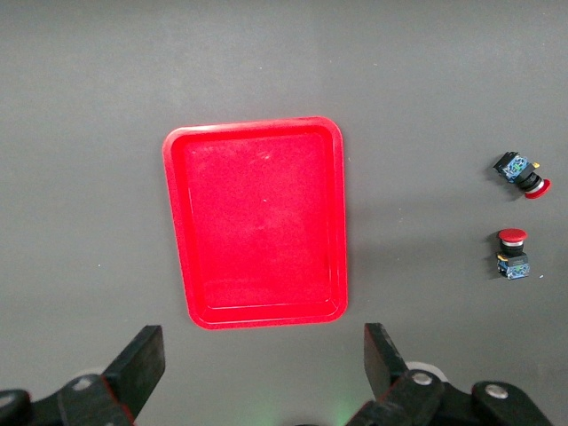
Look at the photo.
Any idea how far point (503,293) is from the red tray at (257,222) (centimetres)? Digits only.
44.4
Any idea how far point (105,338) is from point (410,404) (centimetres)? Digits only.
65.6
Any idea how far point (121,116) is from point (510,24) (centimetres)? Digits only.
58.4
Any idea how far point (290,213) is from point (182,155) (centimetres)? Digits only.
19.0
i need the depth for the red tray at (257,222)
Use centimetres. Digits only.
55.8
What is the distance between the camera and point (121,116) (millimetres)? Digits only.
517
